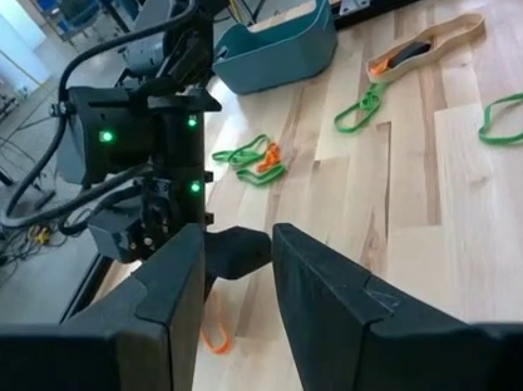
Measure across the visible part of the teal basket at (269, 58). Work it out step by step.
True span ≈ 19.6 cm
Edges: (216, 73), (334, 26)
Apparent span = √((334 − 216)² + (73 − 26)²) = 127 px
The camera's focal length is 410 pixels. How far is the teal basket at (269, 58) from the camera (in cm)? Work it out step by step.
Distance from the camera = focal length × true span / apparent span = 410 × 19.6 / 127 = 63.3 cm
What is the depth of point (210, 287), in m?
0.397
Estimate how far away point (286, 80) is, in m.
0.647
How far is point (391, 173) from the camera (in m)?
0.411
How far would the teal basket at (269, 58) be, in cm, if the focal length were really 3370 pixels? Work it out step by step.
Distance from the camera = focal length × true span / apparent span = 3370 × 19.6 / 127 = 520.1 cm
